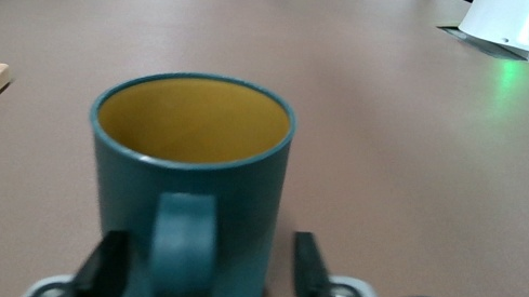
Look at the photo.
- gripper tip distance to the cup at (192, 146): 5.3 cm
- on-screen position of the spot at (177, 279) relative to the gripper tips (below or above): below
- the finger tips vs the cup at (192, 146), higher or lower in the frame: lower
